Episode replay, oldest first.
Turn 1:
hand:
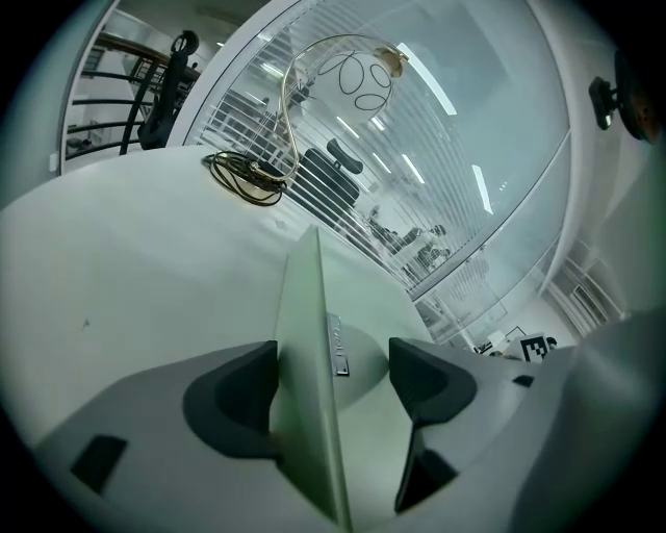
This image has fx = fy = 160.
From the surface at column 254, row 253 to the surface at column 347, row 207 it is 33 centimeters.
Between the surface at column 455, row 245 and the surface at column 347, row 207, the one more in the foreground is the surface at column 347, row 207.
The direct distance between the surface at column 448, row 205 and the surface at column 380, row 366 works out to 60 centimeters.
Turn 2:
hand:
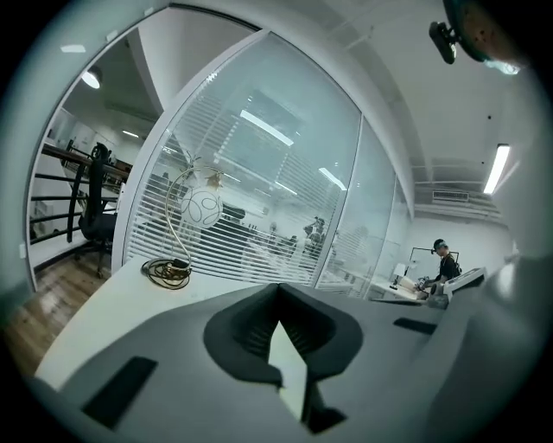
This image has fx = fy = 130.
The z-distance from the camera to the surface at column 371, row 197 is 103 centimeters.
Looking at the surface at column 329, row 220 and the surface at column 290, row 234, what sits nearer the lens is the surface at column 290, row 234.
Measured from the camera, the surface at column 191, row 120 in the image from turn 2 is 39 centimeters away.
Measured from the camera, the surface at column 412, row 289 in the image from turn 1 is 71 centimeters away.
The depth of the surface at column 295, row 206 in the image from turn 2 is 68 centimeters.
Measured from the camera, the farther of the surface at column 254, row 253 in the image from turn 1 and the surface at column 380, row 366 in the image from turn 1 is the surface at column 254, row 253 in the image from turn 1.
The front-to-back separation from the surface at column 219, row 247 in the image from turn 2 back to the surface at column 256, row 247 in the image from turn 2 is 8 centimeters.
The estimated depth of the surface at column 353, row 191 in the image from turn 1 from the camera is 40 centimeters.
